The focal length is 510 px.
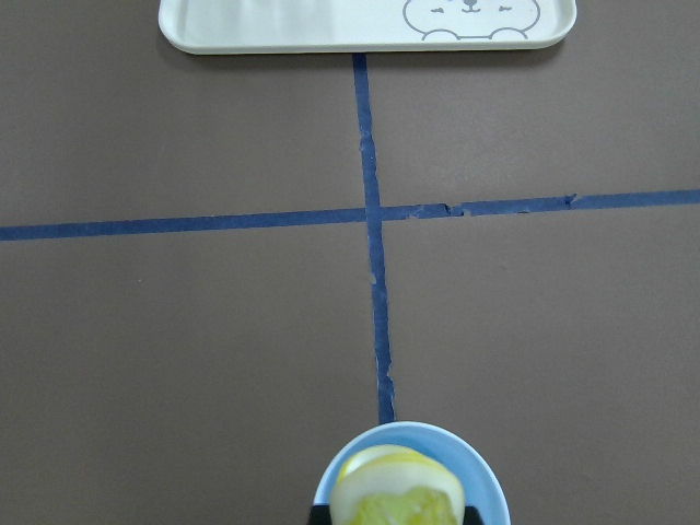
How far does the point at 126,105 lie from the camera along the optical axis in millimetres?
358

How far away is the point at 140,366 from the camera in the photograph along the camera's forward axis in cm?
29.9

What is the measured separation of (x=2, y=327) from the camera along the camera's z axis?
1.008ft

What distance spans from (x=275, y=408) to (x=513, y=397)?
13.7 centimetres

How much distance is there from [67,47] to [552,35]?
358mm

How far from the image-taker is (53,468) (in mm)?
281

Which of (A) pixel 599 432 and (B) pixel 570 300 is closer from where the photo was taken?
(A) pixel 599 432

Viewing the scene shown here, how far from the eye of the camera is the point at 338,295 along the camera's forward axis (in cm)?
31.1

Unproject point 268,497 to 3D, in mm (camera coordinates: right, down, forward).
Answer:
(-45, 129, 275)

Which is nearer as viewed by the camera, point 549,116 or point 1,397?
point 1,397

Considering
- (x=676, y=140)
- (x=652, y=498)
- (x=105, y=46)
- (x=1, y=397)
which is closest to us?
(x=652, y=498)

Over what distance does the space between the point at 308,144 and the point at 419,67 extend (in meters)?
0.10

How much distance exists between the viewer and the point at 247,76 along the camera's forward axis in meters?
0.37

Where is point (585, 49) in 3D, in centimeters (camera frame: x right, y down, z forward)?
(17.2, -15.5, 37.1)

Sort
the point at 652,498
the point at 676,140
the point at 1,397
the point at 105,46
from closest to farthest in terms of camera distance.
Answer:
the point at 652,498 → the point at 1,397 → the point at 676,140 → the point at 105,46

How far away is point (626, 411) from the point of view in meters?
0.29

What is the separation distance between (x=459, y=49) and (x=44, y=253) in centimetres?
31.8

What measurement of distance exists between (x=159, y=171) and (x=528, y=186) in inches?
9.73

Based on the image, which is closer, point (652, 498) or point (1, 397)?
point (652, 498)

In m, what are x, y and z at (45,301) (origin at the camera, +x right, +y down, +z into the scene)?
(-0.189, 0.025, 0.312)

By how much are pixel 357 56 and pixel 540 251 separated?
191 mm

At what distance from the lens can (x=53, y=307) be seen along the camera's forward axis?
0.31 meters

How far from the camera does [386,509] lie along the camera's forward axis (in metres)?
0.13
